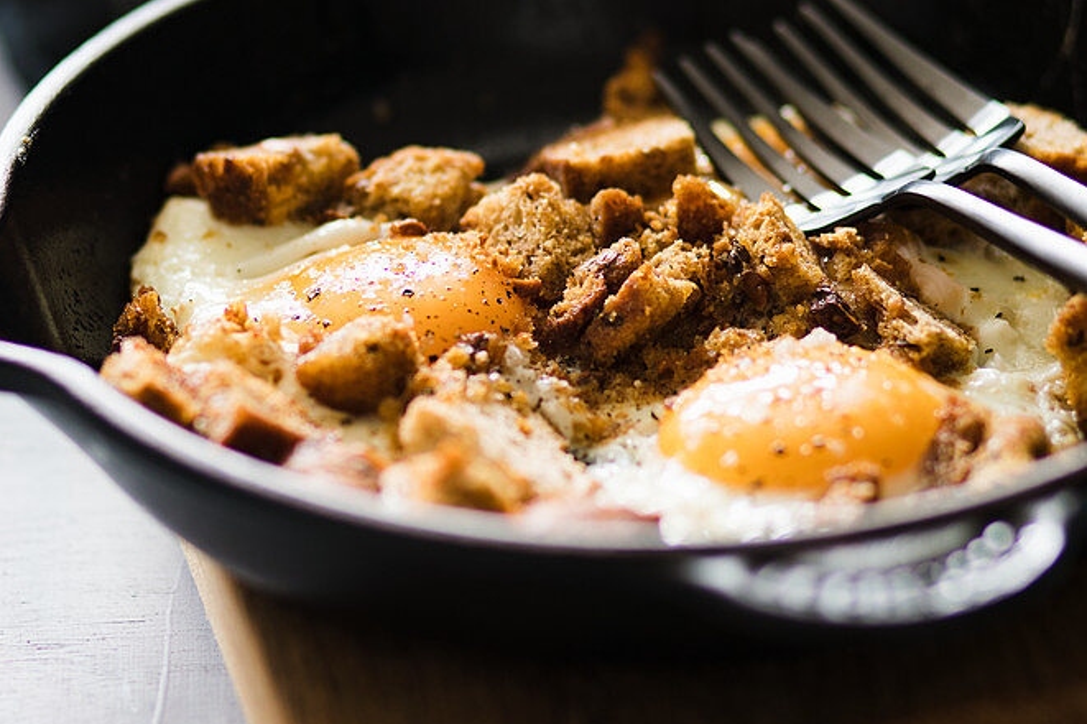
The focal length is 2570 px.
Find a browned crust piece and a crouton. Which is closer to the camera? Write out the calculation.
Browned crust piece: pixel (206, 399), depth ≈ 42.7 cm
Crouton: pixel (275, 176), depth ≈ 49.4 cm
Comparison: 42.7 < 49.4
Closer to the camera: browned crust piece
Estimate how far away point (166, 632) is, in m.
0.47
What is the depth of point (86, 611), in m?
0.48
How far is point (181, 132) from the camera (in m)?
0.53
